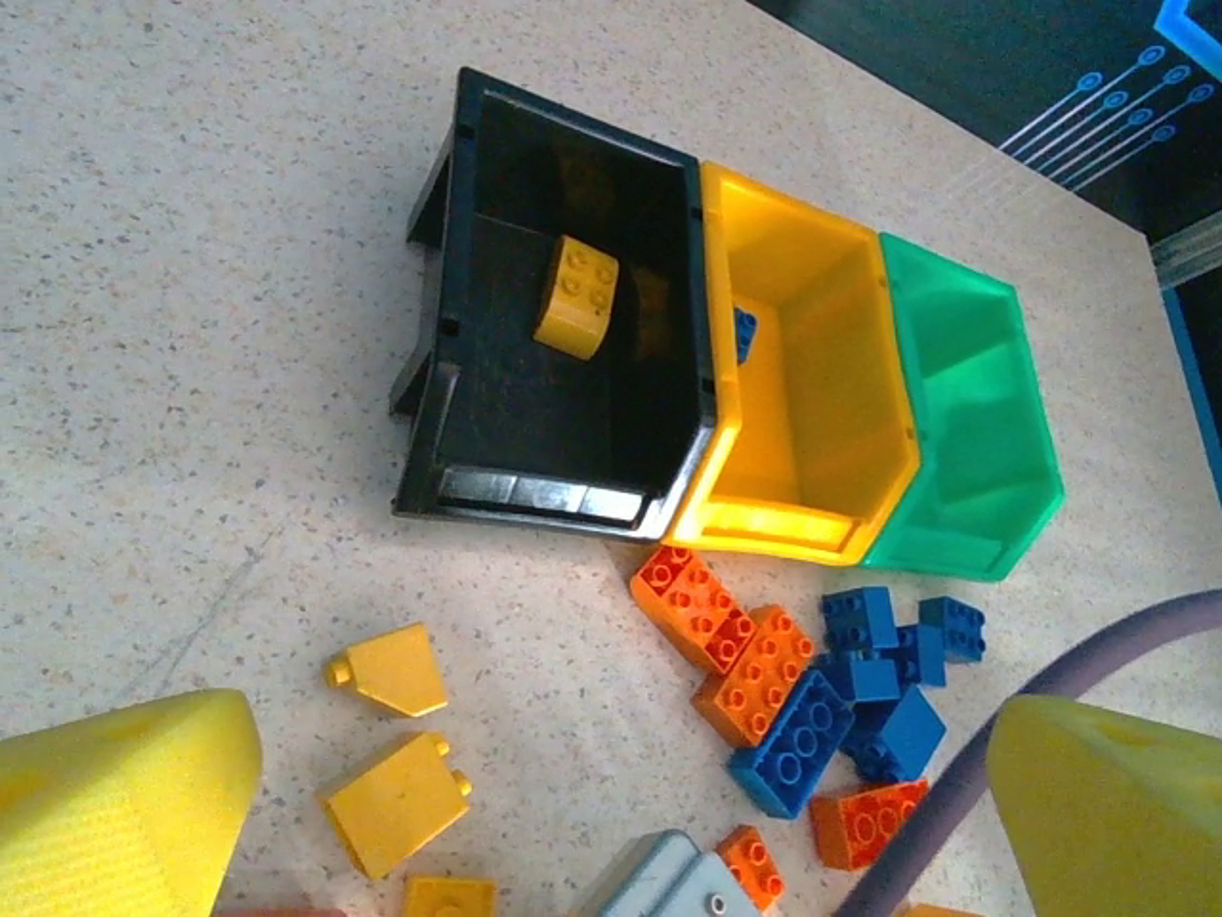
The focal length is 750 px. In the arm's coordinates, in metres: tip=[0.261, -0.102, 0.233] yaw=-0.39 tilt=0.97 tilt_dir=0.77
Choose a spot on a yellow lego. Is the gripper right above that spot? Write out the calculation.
Yellow lego: at (405, 801)
Where the gripper would land: (319, 747)
Error right in the picture: about 0.025 m
Error up in the picture: about -0.017 m
Picture right, in the arm's axes = (cos(yaw), sin(yaw)) = (cos(-0.39), sin(-0.39)) = (0.925, -0.380)
Picture up, in the arm's axes = (-sin(yaw), cos(yaw)) = (0.380, 0.925)
Move = error right * picture right + error up * picture up = 0.025 * (0.925, -0.380) + (-0.017) * (0.380, 0.925) = (0.017, -0.025) m
Goal = tip + move = (0.261, -0.102) + (0.017, -0.025) = (0.278, -0.127) m
Distance to move = sqrt(0.017^2 + (-0.025)^2) = 0.030 m
Lined up (within 0.02 m)? 0.030 >= 0.02, so no
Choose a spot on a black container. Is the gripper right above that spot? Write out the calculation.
Black container: at (531, 434)
Where the gripper would land: (319, 747)
Error right in the picture: about 0.075 m
Error up in the picture: about 0.141 m
Picture right, in the arm's axes = (cos(yaw), sin(yaw)) = (cos(-0.39), sin(-0.39)) = (0.925, -0.380)
Picture up, in the arm's axes = (-sin(yaw), cos(yaw)) = (0.380, 0.925)
Move = error right * picture right + error up * picture up = 0.075 * (0.925, -0.380) + 0.141 * (0.380, 0.925) = (0.123, 0.102) m
Goal = tip + move = (0.261, -0.102) + (0.123, 0.102) = (0.384, 0.000) m
Distance to move = sqrt(0.123^2 + 0.102^2) = 0.160 m
Lined up (within 0.02 m)? 0.160 >= 0.02, so no
